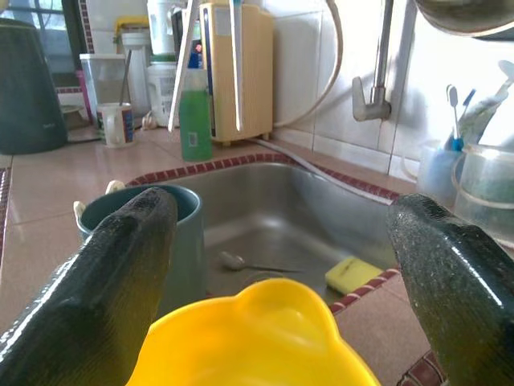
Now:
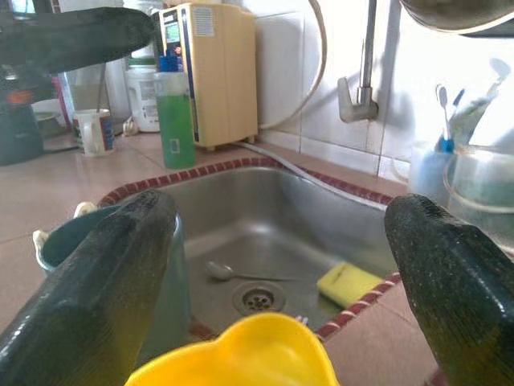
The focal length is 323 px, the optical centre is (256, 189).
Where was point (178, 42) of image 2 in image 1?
[199, 40]
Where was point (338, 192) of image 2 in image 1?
[349, 188]
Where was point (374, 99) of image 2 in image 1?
[387, 99]
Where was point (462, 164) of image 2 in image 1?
[469, 162]
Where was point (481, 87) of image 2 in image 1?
[491, 88]
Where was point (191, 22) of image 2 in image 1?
[212, 22]
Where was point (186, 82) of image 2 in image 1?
[206, 79]
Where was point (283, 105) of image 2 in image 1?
[297, 104]
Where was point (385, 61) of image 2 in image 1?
[399, 62]
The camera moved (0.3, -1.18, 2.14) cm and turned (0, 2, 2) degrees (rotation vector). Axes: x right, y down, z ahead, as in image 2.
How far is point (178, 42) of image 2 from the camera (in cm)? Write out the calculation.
Match in image 1: (199, 40)
Lens distortion: small
Corrected for the turn = (199, 40) rotated by (0, -2, -2) degrees = (182, 41)
Parallax in x = 182 - 178 = 4 px, too small to triangulate
Depth by eye ≈ 64.8 cm
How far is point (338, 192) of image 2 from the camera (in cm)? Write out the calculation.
Match in image 1: (349, 188)
Lens distortion: small
Corrected for the turn = (349, 188) rotated by (0, -2, -2) degrees = (337, 185)
Parallax in y = 185 - 192 = -7 px, too small to triangulate
Depth by eye ≈ 51.7 cm
